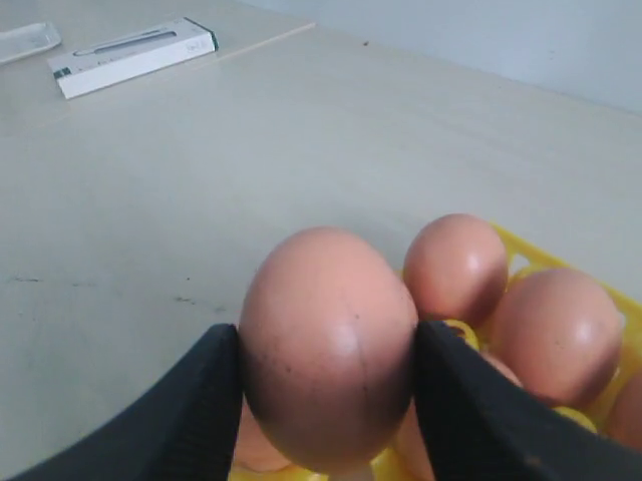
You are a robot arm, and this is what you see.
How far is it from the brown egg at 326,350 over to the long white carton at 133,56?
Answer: roughly 60 centimetres
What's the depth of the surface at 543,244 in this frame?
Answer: Estimated at 29 centimetres.
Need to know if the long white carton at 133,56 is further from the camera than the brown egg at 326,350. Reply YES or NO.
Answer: YES
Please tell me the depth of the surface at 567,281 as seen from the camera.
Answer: About 17 centimetres from the camera.
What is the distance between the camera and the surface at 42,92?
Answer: It's 61 centimetres away.
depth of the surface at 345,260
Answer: That's 11 centimetres.
